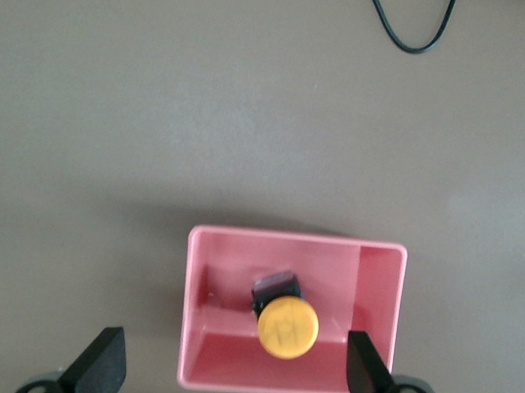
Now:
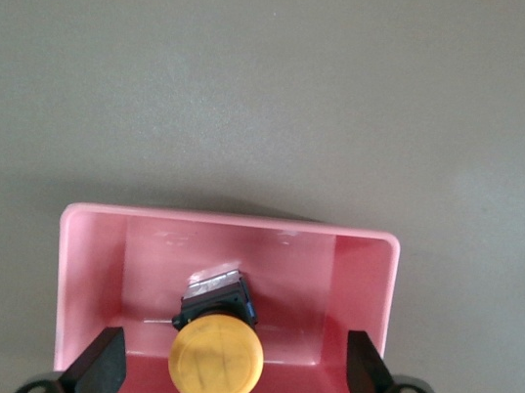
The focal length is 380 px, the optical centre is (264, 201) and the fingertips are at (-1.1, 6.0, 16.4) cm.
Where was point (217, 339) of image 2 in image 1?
[290, 313]
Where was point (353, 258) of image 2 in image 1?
[373, 262]
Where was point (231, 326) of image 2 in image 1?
[298, 304]
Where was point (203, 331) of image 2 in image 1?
[281, 307]
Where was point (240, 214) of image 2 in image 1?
[294, 231]
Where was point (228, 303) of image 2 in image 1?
[289, 292]
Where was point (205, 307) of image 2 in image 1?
[274, 295]
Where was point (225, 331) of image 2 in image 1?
[294, 307]
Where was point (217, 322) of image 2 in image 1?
[290, 301]
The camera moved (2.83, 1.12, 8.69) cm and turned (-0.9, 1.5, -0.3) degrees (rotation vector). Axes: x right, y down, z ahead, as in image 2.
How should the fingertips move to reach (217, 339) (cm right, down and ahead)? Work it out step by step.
Match in image 1: (290, 313)
Lens distortion: small
Corrected for the turn = (290, 313) rotated by (0.9, -1.5, 0.3) degrees = (279, 306)
Shift in x = 279 - 217 = 62 px
Pixels from centre = 279 - 264 = 15 px
Depth = (focal length * move right - pixels from centre * move ahead) / shift = (380 * 2.83 - 15 * 8.69) / 62 = (1075.4 - 130.35) / 62 = 945.05 / 62 = 15.2 cm
Right of the camera = (x - centre x) * depth / focal length = (217 - 264) * 15.2 / 380 = -1.9 cm
Down from the camera = (y - centre y) * depth / focal length = (339 - 201) * 15.2 / 380 = 5.5 cm
From the fingertips = (right, down, depth) - fingertips = (-1.9, 5.5, 15.2) - (-1.1, 6.0, 16.4) = (-0.8, -0.5, -1.2) cm
Between the fingers? yes
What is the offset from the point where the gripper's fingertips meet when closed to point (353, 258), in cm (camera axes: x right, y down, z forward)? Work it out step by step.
Match in image 1: (373, 262)
Lens distortion: small
Corrected for the turn = (373, 262) rotated by (0.9, -1.5, 0.3) degrees = (362, 256)
Shift in x = 362 - 353 = 9 px, too small to triangulate
Estimated depth: about 20.9 cm
Right of the camera = (x - centre x) * depth / focal length = (353 - 264) * 20.9 / 380 = 4.9 cm
Down from the camera = (y - centre y) * depth / focal length = (258 - 201) * 20.9 / 380 = 3.1 cm
From the fingertips = (right, down, depth) - fingertips = (4.9, 3.1, 20.9) - (-1.1, 6.0, 16.4) = (6.0, -2.9, 4.5) cm
Between the fingers? no
